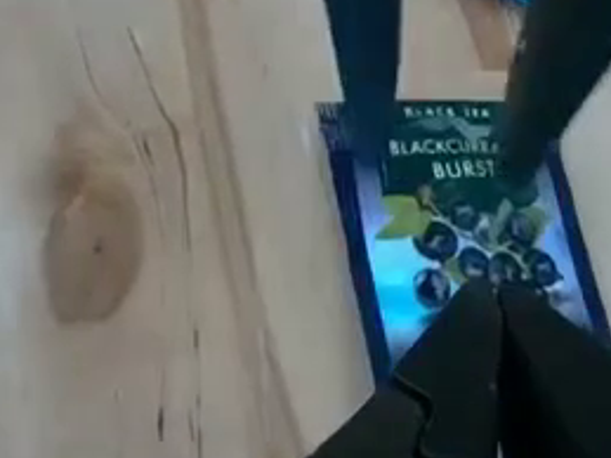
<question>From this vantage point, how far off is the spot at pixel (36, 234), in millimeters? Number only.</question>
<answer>148</answer>
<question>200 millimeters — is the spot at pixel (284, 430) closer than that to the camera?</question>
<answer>yes</answer>
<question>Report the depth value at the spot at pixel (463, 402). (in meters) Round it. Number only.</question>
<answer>0.07</answer>
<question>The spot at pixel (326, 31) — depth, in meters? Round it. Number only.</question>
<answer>0.18</answer>
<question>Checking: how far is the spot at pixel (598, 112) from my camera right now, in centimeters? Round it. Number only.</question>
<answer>20</answer>
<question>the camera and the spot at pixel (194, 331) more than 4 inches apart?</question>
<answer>yes</answer>
